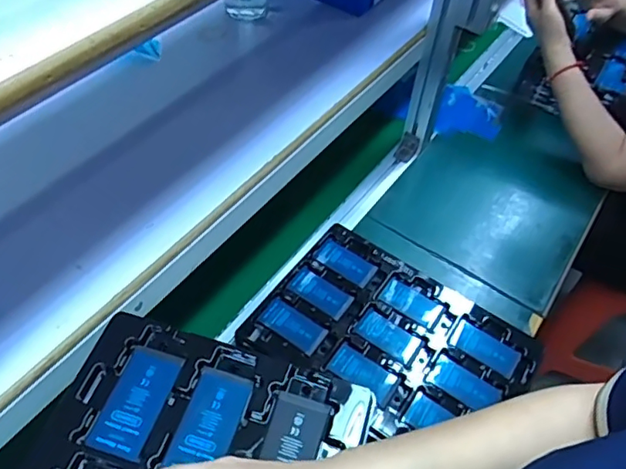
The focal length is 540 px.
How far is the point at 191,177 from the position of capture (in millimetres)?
702

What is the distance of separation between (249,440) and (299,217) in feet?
2.008

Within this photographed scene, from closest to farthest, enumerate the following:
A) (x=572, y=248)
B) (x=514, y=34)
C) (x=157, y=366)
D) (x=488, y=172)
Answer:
(x=157, y=366) → (x=572, y=248) → (x=488, y=172) → (x=514, y=34)

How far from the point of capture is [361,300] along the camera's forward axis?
72.4 cm

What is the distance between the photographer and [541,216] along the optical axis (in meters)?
0.885

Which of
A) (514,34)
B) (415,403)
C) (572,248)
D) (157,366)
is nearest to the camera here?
(157,366)

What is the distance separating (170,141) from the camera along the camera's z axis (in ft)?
2.256

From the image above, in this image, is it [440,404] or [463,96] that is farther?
[463,96]

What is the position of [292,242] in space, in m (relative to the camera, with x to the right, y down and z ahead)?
(-0.038, 0.015, 0.997)

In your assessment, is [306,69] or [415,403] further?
[306,69]

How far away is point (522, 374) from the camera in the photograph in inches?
26.31

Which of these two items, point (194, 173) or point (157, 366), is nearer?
point (157, 366)

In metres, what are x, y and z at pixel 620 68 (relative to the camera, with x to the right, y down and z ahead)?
(0.570, -0.308, 1.003)

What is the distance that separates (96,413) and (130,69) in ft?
1.455

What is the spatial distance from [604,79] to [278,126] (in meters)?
0.634

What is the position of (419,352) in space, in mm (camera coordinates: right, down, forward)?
(134, 148, 681)

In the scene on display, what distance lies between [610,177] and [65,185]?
0.813m

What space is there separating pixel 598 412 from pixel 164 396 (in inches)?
12.43

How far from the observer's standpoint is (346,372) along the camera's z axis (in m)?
0.662

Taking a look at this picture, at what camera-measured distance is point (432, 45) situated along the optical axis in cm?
77.9

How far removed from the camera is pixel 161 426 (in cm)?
41.3

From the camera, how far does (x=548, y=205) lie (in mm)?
924

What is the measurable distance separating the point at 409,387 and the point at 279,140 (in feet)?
1.201
